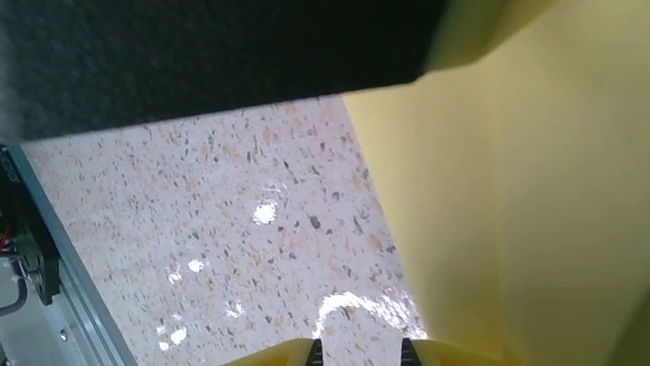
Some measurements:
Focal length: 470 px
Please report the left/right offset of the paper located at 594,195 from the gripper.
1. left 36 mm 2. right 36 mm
2
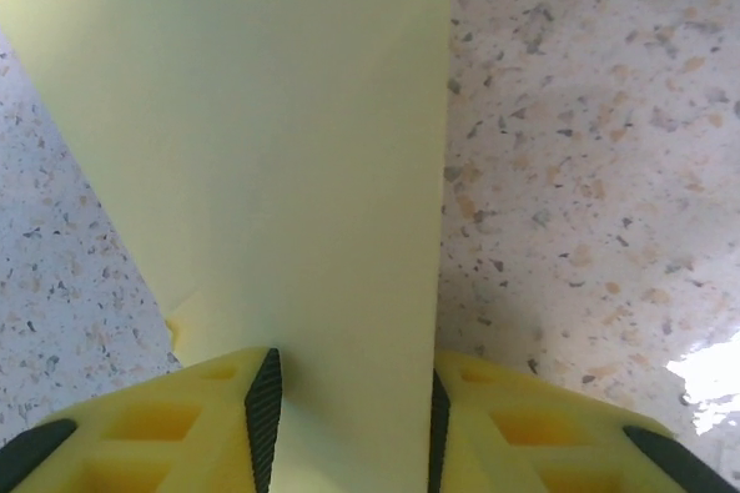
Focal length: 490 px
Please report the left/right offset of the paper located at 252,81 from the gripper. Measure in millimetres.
Left 20 mm
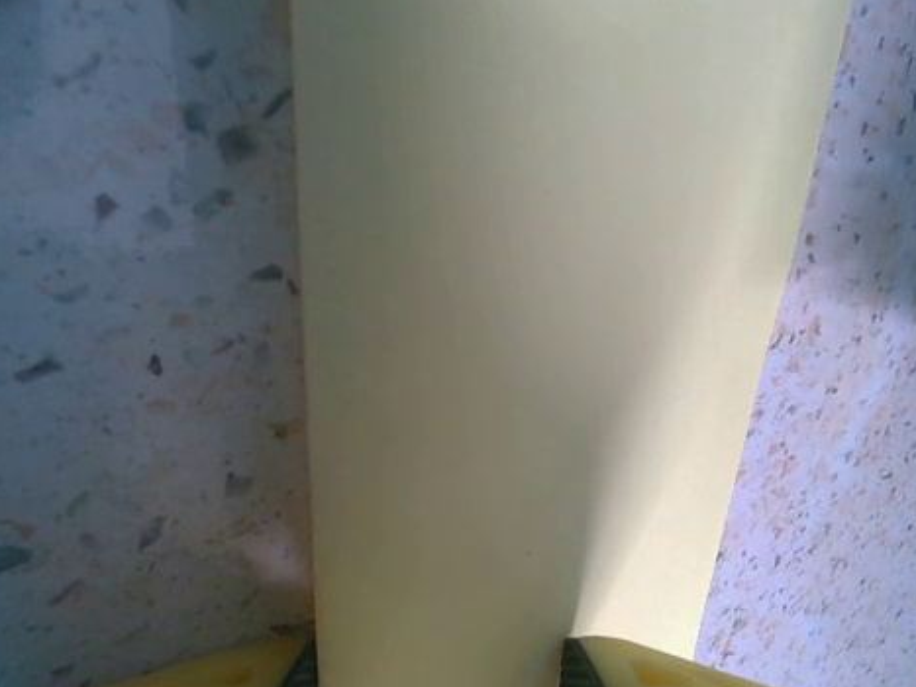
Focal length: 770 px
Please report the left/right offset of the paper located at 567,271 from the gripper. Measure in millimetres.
Right 14 mm
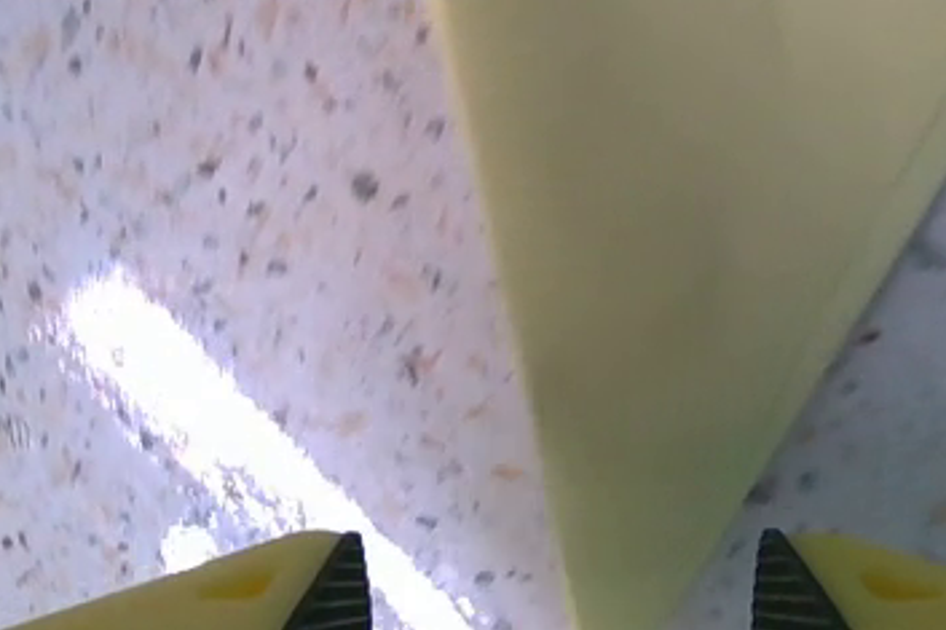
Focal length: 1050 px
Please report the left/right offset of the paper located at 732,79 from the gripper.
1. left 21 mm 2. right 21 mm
2
